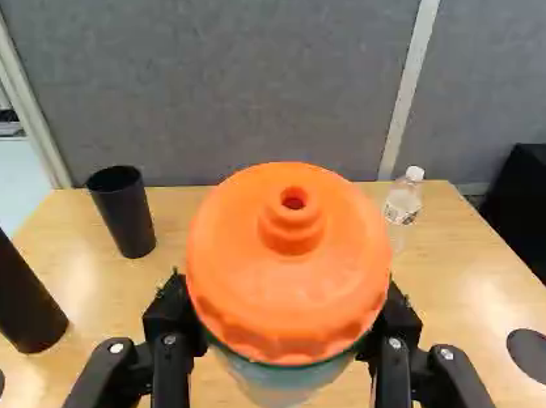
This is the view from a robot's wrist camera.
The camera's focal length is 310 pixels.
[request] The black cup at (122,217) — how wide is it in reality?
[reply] about 7.7 cm
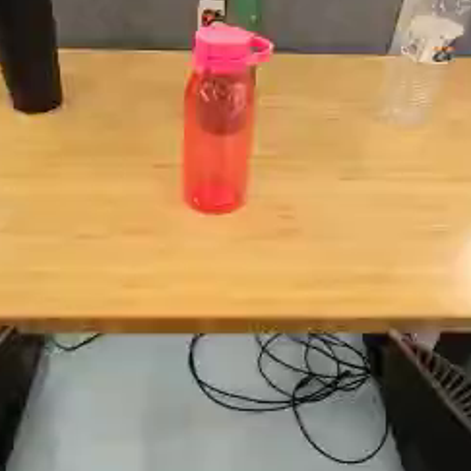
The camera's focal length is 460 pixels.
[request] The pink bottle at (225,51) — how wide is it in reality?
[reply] about 6.3 cm
